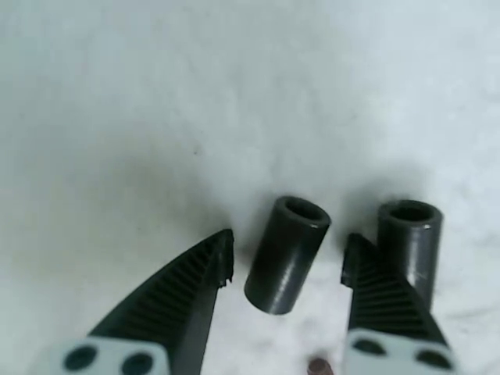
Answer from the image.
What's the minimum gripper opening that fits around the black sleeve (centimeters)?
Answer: ~1.9 centimetres
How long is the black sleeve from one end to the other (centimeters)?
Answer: ~4.0 centimetres
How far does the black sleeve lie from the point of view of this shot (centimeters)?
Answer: ~11.5 centimetres
